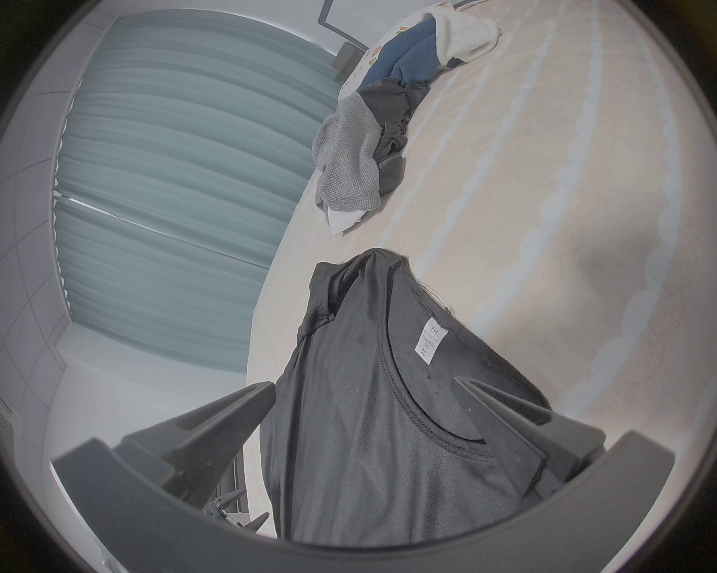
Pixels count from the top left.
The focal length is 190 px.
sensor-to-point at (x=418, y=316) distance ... 15.9 centimeters.
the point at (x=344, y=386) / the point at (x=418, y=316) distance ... 12.1 centimeters.
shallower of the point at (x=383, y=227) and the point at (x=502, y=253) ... The point at (x=502, y=253).
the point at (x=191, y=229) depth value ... 116.4 centimeters.
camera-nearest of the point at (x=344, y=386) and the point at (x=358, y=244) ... The point at (x=344, y=386).
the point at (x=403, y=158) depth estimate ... 25.1 centimeters.
